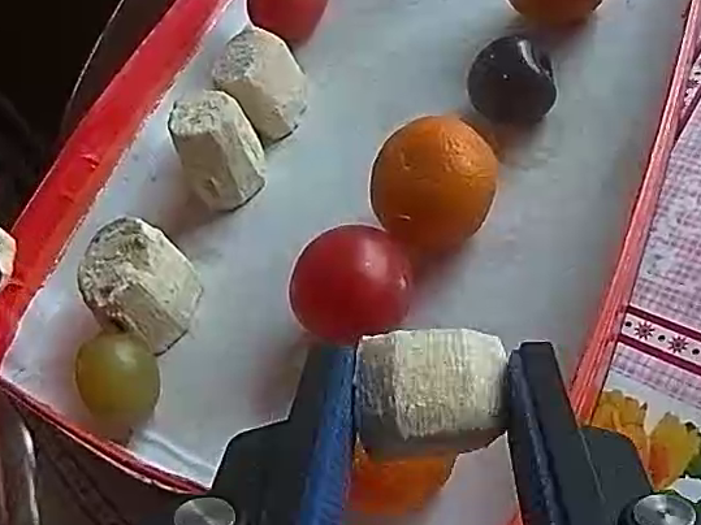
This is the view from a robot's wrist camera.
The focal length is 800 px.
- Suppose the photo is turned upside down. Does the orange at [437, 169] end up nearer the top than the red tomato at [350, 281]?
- no
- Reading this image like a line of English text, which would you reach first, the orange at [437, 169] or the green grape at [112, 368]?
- the green grape
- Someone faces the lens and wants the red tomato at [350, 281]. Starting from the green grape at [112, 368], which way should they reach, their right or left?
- left
